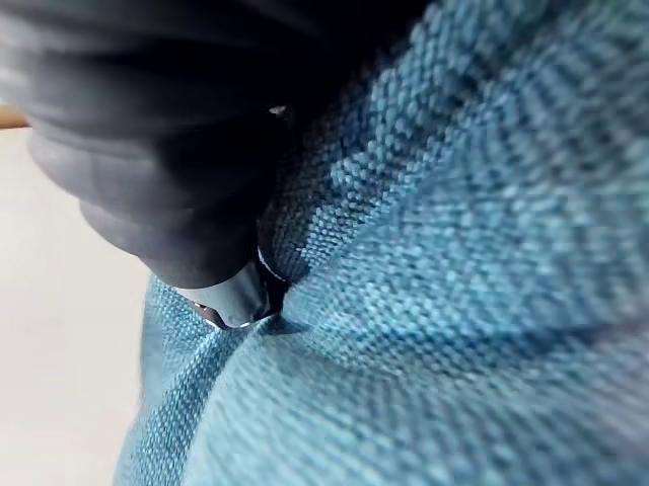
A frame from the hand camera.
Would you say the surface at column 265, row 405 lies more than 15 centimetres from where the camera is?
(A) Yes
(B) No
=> B
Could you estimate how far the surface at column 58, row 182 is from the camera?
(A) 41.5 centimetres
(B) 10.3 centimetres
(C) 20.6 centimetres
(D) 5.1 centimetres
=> D
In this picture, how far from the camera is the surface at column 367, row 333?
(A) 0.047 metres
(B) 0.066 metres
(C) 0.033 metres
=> B
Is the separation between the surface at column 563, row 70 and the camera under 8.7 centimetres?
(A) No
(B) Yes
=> B
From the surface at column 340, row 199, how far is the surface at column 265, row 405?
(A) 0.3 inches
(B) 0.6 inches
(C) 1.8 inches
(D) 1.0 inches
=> C
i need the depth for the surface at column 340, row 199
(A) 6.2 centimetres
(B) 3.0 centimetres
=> A
